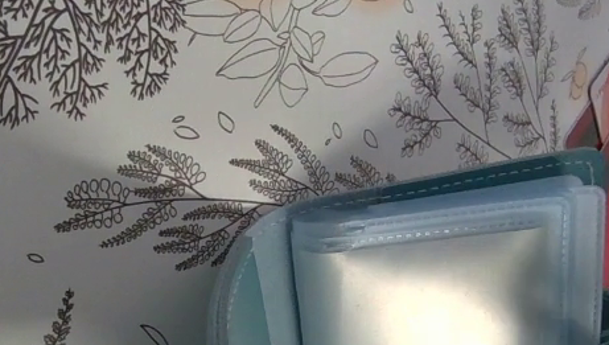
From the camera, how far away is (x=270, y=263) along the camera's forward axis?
13.2 centimetres

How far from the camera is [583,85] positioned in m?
0.23

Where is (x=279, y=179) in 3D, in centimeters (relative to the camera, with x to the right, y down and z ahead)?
(-0.6, 0.2, 13.7)

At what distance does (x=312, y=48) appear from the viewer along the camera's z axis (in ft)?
0.46

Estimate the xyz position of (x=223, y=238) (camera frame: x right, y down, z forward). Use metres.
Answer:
(-0.019, 0.015, 0.129)

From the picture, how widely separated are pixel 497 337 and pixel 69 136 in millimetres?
113

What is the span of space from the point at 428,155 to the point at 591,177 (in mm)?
42

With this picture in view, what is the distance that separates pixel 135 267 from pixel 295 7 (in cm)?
6.9

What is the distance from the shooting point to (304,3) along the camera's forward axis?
0.14 m

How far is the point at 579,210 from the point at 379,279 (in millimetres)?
47

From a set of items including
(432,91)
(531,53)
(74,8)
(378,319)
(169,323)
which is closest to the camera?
(74,8)

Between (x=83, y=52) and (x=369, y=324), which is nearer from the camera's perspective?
(x=83, y=52)

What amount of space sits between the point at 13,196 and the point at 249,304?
0.177 ft

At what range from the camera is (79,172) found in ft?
0.34

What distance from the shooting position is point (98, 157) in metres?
0.10

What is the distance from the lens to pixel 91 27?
0.10 metres

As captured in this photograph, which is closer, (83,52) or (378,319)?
(83,52)

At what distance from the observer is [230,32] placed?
0.400 ft

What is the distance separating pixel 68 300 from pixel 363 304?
0.07 m

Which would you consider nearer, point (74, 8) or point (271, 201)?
point (74, 8)

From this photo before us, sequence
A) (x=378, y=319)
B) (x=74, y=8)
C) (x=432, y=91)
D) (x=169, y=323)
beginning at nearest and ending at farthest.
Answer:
(x=74, y=8) → (x=169, y=323) → (x=378, y=319) → (x=432, y=91)

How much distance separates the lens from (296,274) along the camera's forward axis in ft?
0.45

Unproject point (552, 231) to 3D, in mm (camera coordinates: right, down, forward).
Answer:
(56, 14, 141)
